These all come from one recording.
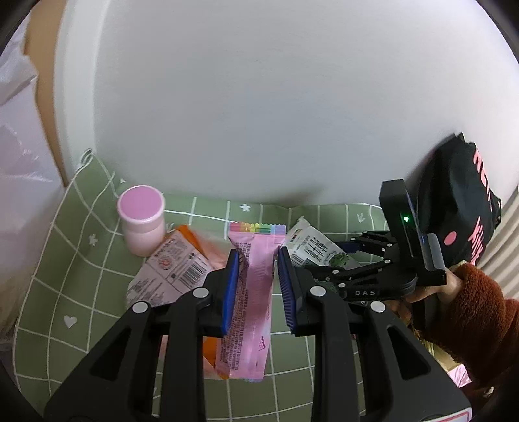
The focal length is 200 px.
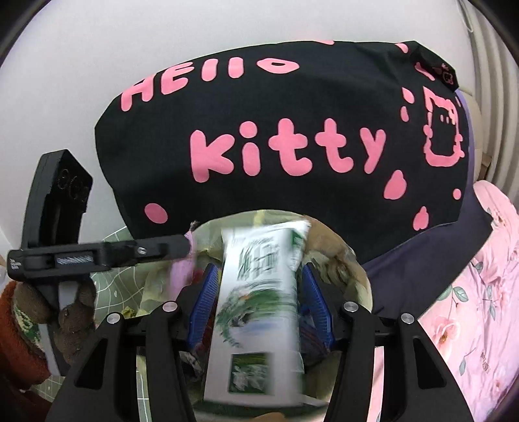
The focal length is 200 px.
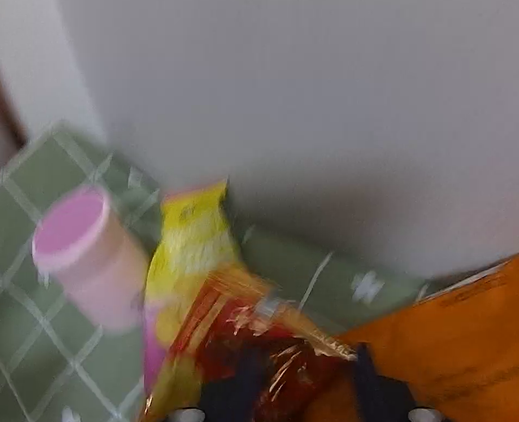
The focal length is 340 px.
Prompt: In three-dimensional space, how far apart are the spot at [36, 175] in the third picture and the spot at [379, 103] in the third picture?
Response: Around 22.0cm.

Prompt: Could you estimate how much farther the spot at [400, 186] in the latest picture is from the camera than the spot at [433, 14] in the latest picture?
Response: The spot at [400, 186] in the latest picture is farther by 5.1cm.

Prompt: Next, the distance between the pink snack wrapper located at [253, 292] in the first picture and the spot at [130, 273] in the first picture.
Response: That's roughly 14.9cm.

